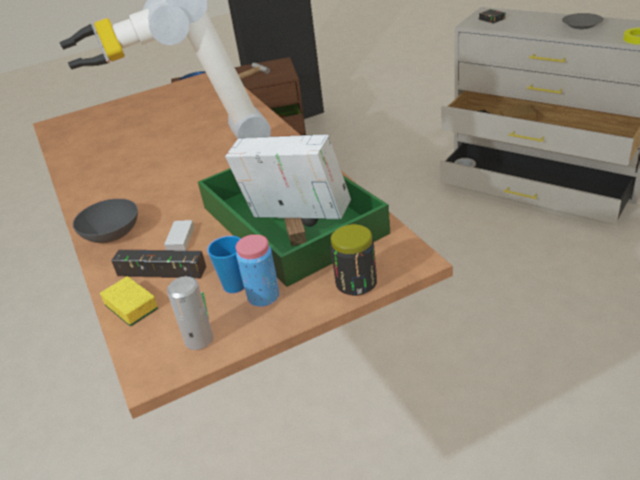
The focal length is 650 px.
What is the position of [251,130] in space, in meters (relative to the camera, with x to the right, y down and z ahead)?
(-0.171, -0.274, 1.624)

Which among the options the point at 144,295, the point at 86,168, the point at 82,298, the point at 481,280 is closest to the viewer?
the point at 144,295

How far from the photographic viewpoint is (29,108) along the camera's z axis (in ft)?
14.529

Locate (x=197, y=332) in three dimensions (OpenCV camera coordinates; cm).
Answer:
(-21.4, 16.2, 113.5)

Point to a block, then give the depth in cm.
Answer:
[295, 231], 136.2 cm

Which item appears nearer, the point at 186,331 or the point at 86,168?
the point at 186,331

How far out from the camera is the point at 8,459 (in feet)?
6.806

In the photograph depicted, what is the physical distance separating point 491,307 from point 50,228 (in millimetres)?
2114

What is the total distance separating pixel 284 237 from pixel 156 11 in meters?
0.554

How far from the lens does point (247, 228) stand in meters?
1.329

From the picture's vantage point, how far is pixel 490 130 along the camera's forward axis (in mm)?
2763

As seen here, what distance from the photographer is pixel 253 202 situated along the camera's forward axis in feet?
4.550

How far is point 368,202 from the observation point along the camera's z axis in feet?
4.541

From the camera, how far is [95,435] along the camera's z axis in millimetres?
2111

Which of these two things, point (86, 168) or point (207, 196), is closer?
point (207, 196)

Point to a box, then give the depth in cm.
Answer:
[290,177], 129.2 cm

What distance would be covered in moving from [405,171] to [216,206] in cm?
188.7

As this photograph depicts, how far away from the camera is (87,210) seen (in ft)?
4.963

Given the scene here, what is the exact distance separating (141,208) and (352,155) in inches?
76.66
